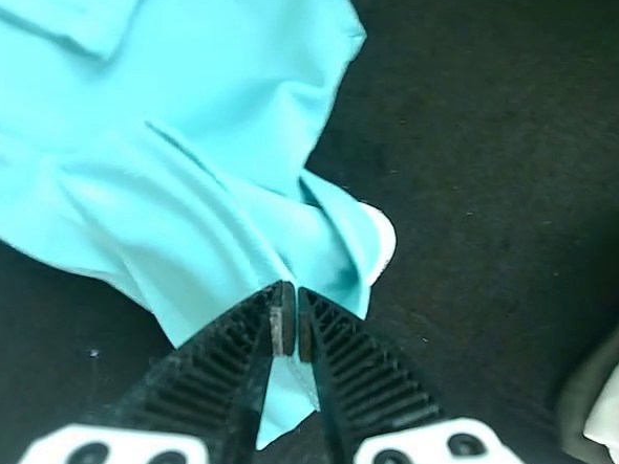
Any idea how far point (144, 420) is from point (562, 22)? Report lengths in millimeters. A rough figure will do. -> about 218 millimetres
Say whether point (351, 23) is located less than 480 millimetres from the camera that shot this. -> yes
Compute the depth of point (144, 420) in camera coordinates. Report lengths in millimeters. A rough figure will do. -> about 85 millimetres
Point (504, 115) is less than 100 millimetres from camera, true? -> no
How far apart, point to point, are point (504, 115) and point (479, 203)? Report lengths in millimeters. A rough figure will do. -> about 41 millimetres
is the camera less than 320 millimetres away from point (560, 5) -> yes
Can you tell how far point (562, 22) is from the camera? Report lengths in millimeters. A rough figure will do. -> about 202 millimetres
